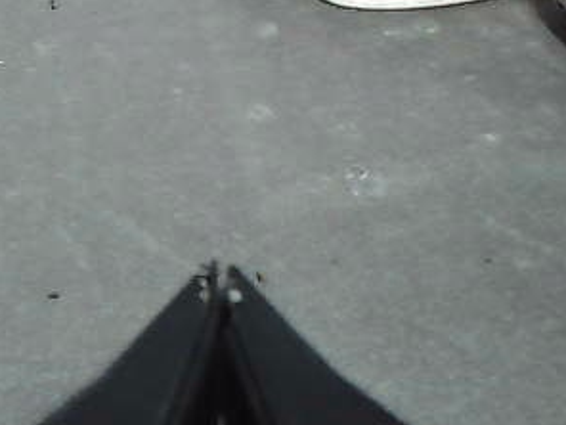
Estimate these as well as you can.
Measured from the camera, the surface at (264, 146) is 37.9 cm away.
Measured from the camera, the surface at (108, 305) is 30.2 cm away.
Measured from the camera, the surface at (322, 56) is 44.3 cm away.
Measured from the camera, the surface at (419, 355) is 28.9 cm away.
